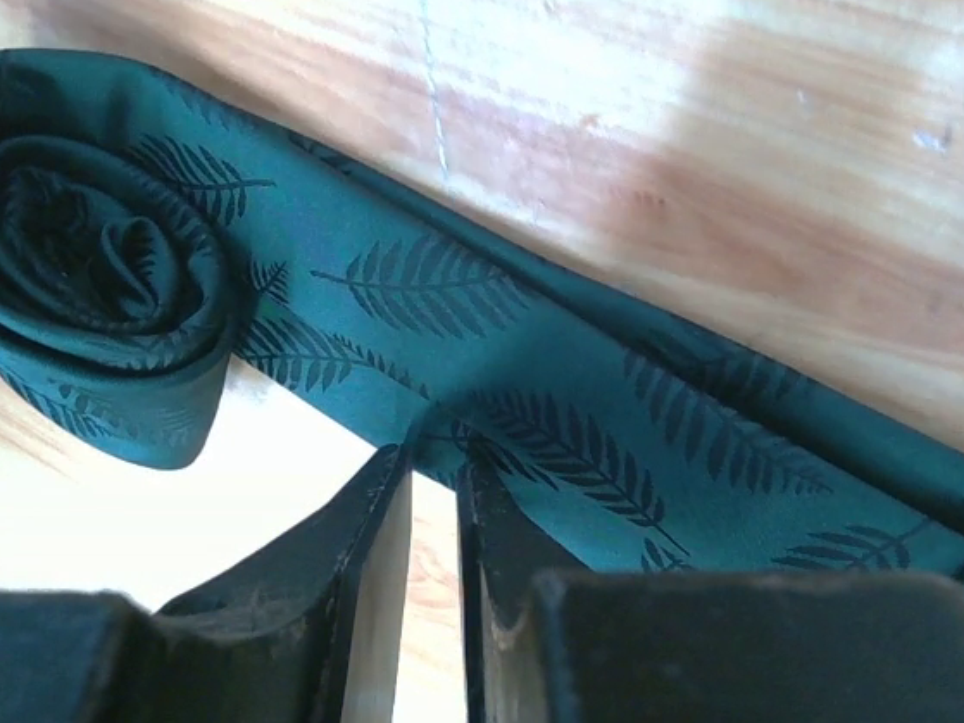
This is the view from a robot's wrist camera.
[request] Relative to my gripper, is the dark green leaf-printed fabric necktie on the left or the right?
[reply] left
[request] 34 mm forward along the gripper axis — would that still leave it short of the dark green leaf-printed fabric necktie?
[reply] nope
